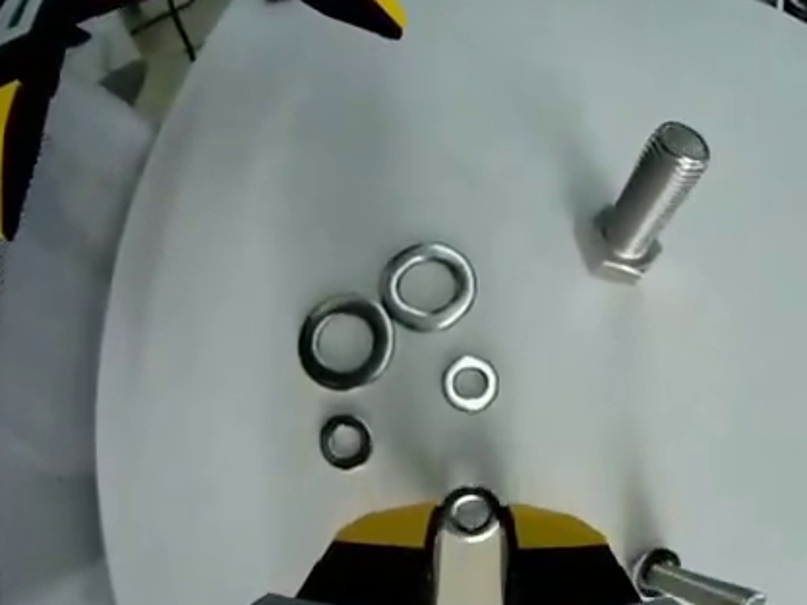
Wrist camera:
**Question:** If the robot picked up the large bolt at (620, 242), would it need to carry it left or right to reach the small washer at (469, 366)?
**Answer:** left

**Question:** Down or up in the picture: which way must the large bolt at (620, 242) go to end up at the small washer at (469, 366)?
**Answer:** down

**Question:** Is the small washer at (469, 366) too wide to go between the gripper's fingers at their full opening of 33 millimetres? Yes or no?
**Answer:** No

